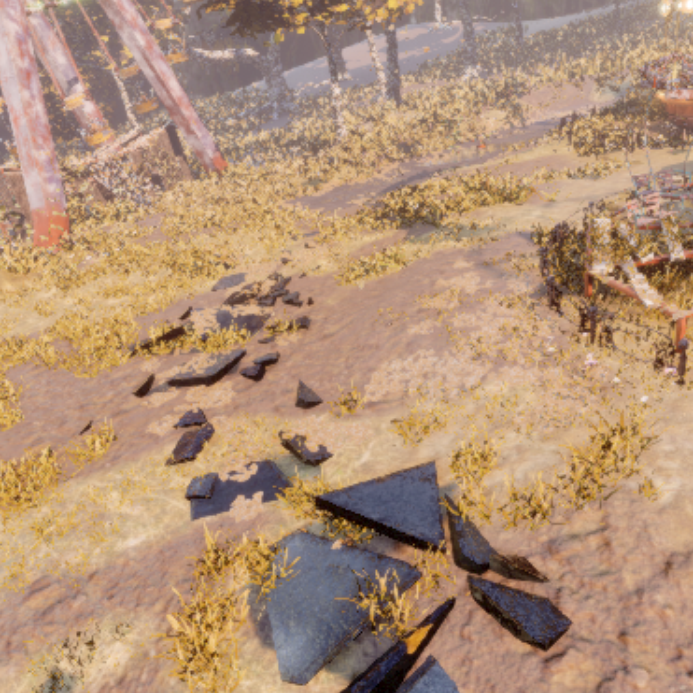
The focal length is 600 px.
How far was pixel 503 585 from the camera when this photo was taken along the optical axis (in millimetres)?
6488

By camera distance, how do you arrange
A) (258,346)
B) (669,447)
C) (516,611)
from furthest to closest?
1. (258,346)
2. (669,447)
3. (516,611)

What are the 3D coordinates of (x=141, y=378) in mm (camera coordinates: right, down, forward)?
(-4963, 866, 14901)

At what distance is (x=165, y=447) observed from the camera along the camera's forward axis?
11467 mm

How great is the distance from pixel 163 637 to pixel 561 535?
5.11 m

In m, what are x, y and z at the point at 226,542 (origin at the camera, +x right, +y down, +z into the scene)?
(-1.65, 2.73, 8.06)

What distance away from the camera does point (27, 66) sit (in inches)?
1264

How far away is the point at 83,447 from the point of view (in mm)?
11905

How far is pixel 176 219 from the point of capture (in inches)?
1358

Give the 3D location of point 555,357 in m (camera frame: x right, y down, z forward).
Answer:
(3.78, 0.24, 10.64)

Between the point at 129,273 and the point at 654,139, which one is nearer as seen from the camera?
the point at 129,273

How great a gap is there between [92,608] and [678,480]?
310 inches

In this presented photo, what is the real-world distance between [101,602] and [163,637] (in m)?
1.28

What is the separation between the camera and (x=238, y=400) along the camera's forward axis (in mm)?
12655

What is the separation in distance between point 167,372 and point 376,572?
9876 mm

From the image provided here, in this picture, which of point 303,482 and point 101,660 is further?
point 303,482

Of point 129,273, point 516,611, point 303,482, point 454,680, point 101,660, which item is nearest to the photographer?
point 454,680

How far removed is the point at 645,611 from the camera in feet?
19.1

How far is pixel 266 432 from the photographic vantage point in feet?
36.7

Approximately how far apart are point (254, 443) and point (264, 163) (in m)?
36.8

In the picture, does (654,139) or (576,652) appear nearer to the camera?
(576,652)

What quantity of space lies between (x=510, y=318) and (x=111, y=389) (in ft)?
31.0

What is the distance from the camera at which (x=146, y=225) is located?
3412 centimetres
